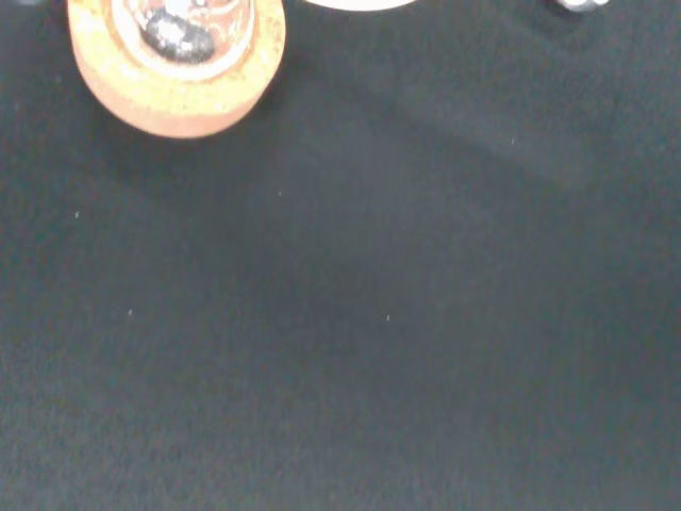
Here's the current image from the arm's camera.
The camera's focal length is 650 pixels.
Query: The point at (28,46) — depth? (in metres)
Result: 0.252
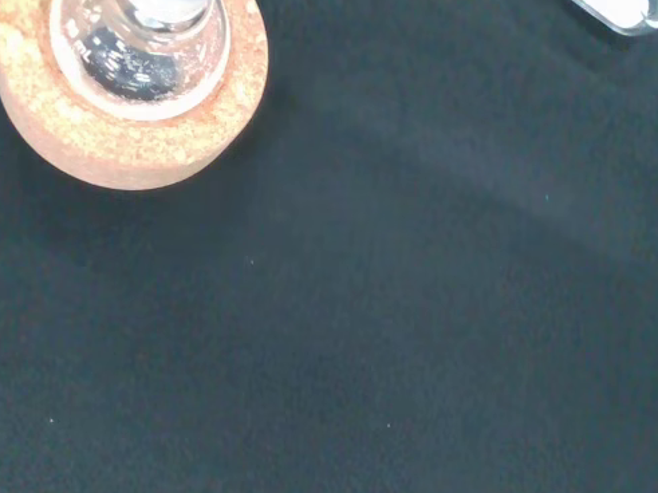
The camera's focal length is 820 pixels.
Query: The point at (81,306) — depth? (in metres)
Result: 0.254
